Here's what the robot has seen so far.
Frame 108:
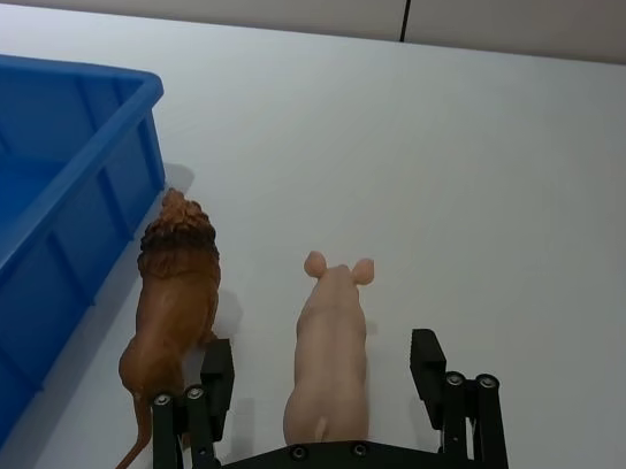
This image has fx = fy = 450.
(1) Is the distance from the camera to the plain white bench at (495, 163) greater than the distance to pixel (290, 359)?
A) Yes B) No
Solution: A
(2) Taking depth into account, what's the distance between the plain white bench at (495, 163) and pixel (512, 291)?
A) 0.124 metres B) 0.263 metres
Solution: A
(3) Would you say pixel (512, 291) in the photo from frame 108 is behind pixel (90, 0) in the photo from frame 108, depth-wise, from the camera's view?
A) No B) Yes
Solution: A
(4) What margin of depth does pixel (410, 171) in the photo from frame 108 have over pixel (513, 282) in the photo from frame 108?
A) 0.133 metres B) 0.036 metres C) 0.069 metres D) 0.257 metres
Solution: C
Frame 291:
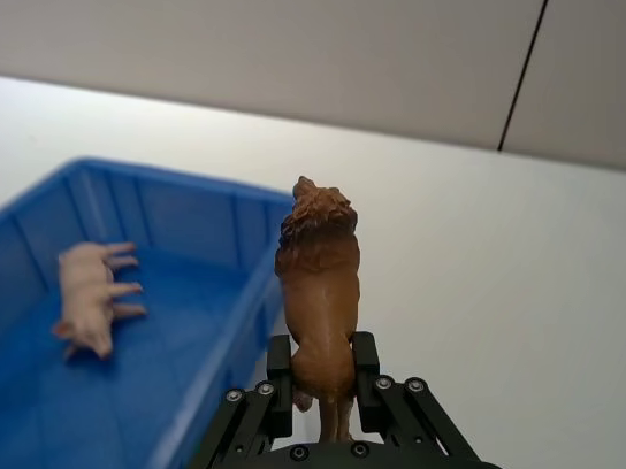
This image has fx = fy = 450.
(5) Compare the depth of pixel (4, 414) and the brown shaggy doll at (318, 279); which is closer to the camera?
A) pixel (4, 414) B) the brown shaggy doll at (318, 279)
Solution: B
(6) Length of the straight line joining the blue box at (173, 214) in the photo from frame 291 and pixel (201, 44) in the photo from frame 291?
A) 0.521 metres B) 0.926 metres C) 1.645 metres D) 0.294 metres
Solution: D
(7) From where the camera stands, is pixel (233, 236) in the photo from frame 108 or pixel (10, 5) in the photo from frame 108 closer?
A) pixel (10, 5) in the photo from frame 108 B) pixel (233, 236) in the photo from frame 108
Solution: B
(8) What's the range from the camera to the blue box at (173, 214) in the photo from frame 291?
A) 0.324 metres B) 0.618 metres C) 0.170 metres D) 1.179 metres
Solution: A
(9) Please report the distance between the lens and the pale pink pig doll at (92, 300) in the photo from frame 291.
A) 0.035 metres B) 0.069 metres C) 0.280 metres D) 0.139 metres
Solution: C
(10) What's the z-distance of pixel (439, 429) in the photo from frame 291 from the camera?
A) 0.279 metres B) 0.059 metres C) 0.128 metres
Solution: C
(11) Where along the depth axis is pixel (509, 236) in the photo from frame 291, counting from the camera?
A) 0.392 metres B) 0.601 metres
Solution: A
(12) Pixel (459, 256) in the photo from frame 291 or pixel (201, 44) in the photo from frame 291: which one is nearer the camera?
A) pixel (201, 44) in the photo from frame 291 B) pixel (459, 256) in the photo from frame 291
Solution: B
